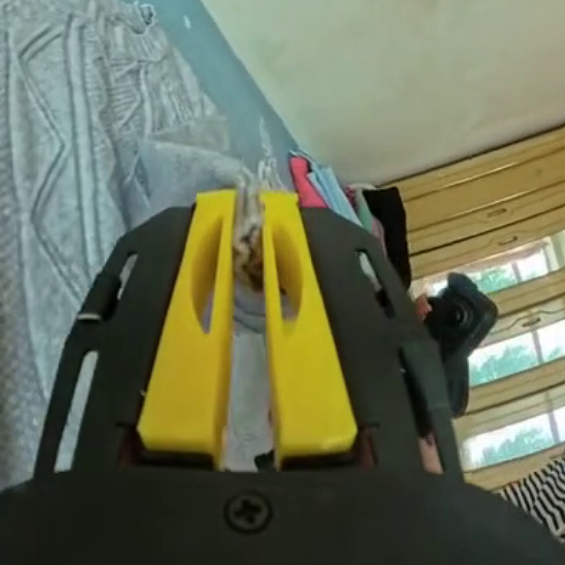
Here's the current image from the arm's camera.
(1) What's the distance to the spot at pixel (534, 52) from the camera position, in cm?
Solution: 154.1 cm
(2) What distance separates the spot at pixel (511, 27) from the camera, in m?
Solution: 1.352 m
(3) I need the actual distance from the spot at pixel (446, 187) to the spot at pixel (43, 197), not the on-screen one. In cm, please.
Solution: 273.6 cm
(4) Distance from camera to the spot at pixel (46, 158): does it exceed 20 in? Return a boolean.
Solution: False
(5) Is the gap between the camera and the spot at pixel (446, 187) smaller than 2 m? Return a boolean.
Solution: False
